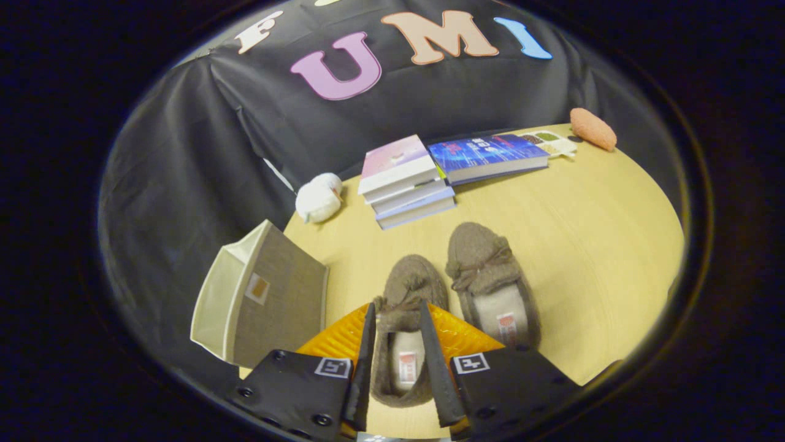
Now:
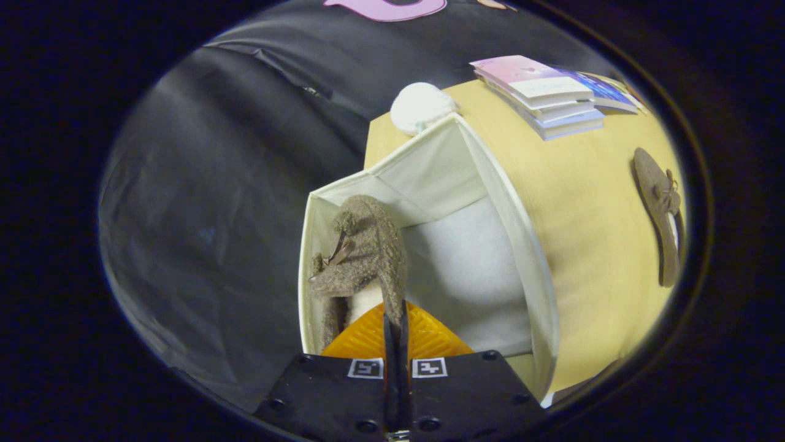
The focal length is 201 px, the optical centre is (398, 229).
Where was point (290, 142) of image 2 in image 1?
[237, 204]
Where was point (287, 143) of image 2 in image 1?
[236, 204]
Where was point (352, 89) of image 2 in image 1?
[296, 166]
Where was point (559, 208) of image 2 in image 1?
[362, 284]
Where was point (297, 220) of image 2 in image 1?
hidden
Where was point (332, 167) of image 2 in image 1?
hidden
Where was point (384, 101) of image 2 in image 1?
hidden
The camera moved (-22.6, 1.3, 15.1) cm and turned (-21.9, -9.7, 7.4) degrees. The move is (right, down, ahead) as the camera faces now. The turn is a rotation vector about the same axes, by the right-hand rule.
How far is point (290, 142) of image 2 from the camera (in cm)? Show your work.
Match in image 1: (237, 204)
Lens distortion: too large to triangulate
Depth ≈ 44.3 cm
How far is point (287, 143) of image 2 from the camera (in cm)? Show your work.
Match in image 1: (236, 204)
Lens distortion: too large to triangulate
Depth ≈ 43.7 cm
